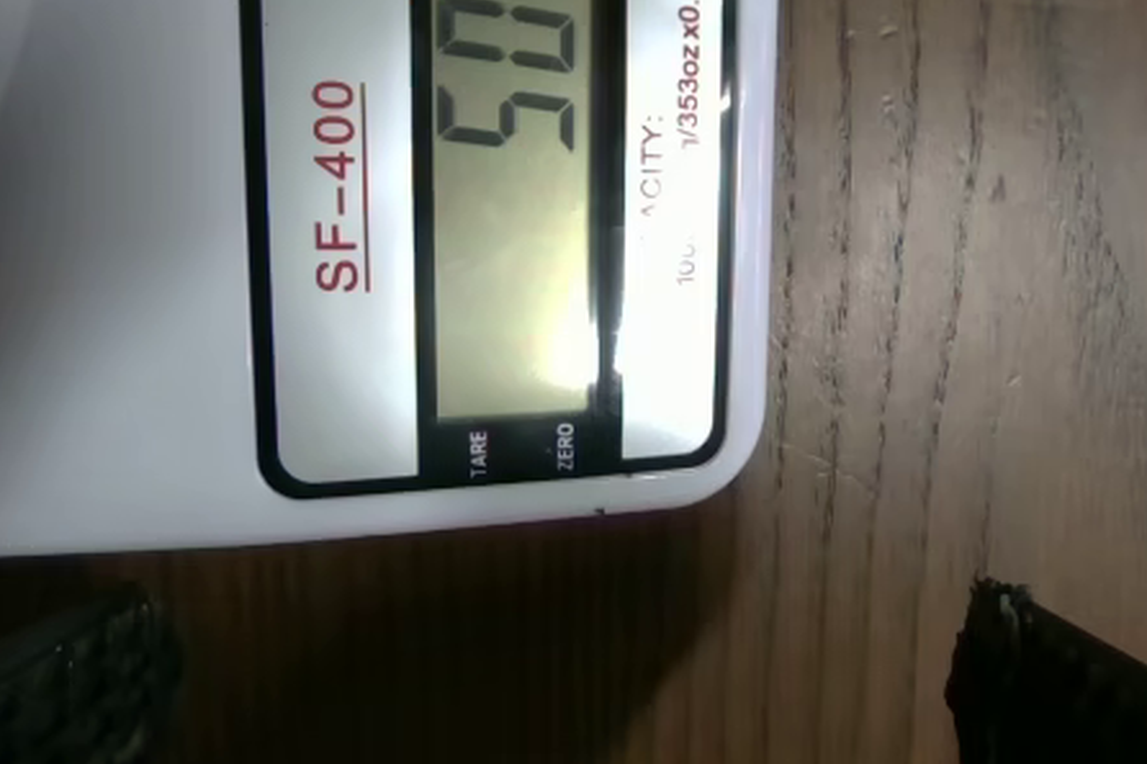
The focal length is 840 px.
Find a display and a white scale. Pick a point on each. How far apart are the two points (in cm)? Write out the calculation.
Display: at (507, 6), depth: about 9.3 cm
White scale: at (330, 291), depth: about 9.1 cm
Offset in the image plane: about 3.7 cm
Depth offset = 9.3 - 9.1 = 0.2 cm
Total distance = sqrt(offset in the image plane^2 + depth offset^2) = sqrt(3.7^2 + 0.2^2) = 3.7 cm
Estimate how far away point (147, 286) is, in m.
0.087
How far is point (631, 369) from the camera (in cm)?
10.3
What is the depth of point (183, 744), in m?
0.117
